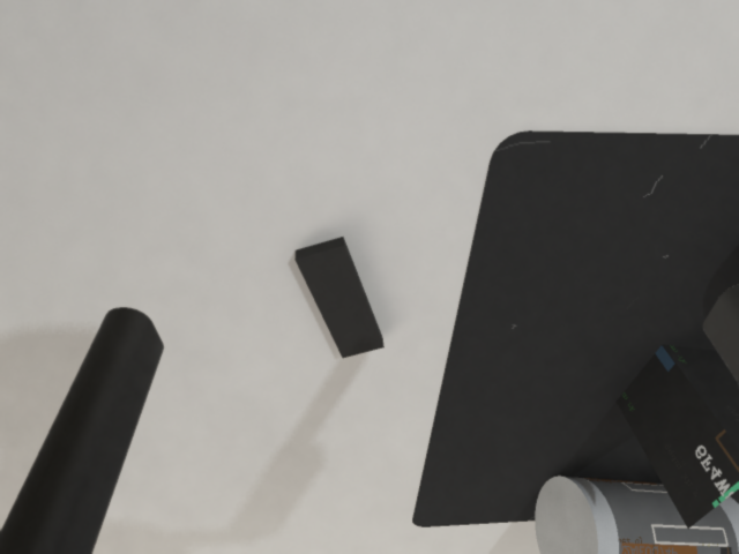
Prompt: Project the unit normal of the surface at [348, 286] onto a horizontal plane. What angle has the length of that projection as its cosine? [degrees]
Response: About 90°

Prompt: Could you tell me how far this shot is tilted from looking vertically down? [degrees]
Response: About 39°

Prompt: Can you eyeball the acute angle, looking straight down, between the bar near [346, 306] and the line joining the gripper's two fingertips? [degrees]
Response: About 76°

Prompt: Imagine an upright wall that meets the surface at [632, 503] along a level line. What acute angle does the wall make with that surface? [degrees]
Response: About 5°

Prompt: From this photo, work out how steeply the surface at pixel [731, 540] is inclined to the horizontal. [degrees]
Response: About 61°

